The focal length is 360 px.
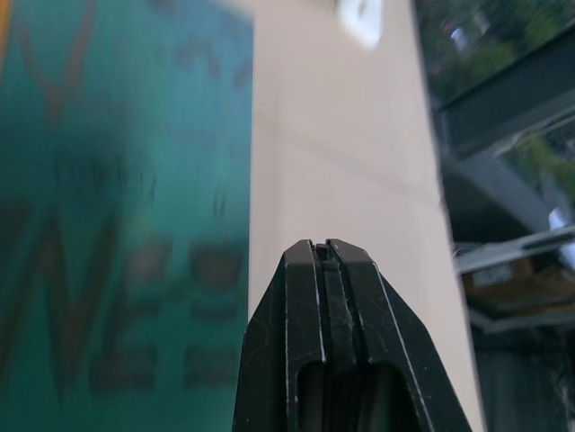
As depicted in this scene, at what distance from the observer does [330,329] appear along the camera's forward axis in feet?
0.208

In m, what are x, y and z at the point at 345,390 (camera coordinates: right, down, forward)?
(0.011, 0.031, 0.060)

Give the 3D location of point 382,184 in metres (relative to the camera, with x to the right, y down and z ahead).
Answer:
(0.076, -0.022, 0.261)

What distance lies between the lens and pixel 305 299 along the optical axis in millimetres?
67

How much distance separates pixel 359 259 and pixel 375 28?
1.102ft

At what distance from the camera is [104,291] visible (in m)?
0.100

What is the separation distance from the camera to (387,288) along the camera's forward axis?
0.071 metres

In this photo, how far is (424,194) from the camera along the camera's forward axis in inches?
11.59

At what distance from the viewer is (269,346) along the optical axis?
0.204 ft

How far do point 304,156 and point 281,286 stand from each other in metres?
0.153

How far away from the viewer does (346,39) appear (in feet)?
0.997

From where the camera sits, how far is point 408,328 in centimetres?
6.3

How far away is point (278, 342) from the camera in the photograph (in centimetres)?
6.2

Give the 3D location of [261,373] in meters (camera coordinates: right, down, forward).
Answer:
(-0.003, 0.027, 0.059)

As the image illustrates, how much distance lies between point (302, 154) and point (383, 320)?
6.42 inches

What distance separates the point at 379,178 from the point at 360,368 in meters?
0.218
